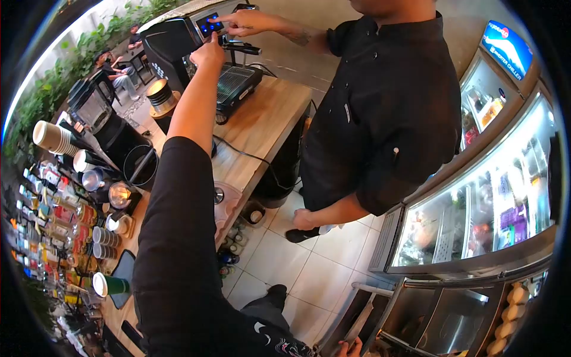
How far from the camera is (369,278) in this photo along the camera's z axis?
4.075 ft

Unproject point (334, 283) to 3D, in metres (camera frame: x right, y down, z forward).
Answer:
(0.419, 0.833, 1.235)

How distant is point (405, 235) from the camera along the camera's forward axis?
3.483 feet

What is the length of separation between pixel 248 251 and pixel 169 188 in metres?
1.282

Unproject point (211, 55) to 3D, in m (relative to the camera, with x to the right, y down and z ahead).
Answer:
(-0.159, -0.277, 0.325)

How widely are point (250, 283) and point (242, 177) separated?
1.006 metres

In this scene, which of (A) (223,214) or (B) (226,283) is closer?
(A) (223,214)

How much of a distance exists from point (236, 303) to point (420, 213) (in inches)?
59.82

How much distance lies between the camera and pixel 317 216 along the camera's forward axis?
60.4 centimetres

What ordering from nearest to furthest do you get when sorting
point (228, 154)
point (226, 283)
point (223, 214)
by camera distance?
point (223, 214) < point (228, 154) < point (226, 283)

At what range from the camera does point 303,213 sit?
67.0cm

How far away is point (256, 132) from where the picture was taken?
73.8 cm

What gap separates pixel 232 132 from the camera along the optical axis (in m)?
0.740

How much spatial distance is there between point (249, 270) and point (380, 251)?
41.02 inches

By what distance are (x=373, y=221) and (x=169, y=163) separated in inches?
64.91

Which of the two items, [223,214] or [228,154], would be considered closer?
[223,214]

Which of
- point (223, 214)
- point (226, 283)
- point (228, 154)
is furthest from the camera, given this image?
point (226, 283)

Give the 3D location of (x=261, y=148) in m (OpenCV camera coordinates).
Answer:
(-0.076, -0.112, 0.700)

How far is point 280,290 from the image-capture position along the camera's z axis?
1231mm

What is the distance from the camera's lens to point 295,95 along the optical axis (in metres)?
0.836

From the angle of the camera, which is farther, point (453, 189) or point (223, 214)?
point (453, 189)

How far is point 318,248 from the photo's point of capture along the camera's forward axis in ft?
4.482

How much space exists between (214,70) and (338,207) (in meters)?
0.475
